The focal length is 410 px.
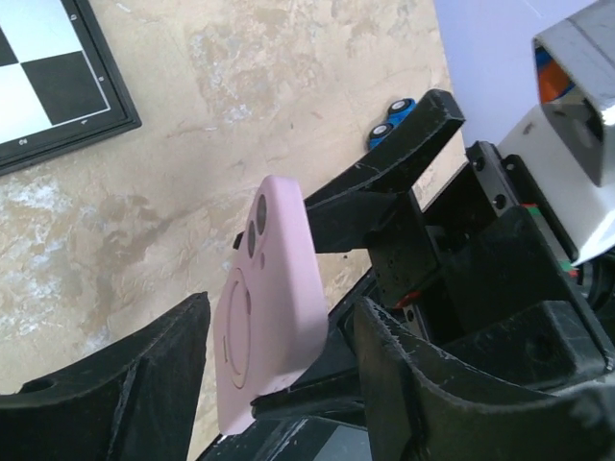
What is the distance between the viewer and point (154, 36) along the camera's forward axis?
29.3 centimetres

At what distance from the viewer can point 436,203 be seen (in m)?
0.206

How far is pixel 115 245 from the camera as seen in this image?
0.283 m

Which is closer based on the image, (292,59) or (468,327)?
(468,327)

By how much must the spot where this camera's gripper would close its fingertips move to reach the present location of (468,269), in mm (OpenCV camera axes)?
(74, -10, 19)

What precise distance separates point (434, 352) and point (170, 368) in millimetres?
63

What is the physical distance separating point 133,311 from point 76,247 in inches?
2.40

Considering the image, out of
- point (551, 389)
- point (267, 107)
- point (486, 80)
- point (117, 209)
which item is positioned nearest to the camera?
point (551, 389)

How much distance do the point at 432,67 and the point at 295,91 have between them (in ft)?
0.873

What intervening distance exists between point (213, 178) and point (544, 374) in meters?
0.273

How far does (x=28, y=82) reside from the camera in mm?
225

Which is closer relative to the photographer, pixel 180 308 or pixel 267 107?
pixel 180 308

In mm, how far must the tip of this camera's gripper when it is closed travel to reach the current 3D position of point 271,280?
9

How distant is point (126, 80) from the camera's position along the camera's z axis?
0.281 m

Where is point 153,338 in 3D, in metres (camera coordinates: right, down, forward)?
(-0.037, 0.026, 0.099)

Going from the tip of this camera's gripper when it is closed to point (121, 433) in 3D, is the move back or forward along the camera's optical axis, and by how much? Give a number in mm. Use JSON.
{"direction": "back", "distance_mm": 74}

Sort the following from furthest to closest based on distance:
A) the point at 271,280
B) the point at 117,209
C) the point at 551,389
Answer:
the point at 117,209 → the point at 271,280 → the point at 551,389

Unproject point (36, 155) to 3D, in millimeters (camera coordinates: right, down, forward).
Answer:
(-153, -43, 229)

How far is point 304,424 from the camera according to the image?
0.415 meters

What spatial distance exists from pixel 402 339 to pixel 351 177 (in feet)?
0.362

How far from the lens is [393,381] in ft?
0.274

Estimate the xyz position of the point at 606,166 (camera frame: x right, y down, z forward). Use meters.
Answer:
(0.090, -0.019, 0.124)

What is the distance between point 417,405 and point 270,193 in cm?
10.3

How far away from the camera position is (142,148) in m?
0.292

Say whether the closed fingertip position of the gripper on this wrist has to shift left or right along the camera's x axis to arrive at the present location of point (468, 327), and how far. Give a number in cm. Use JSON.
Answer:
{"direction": "right", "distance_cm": 7.3}

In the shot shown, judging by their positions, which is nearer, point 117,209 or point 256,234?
point 256,234

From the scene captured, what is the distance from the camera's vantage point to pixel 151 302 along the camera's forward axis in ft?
0.996
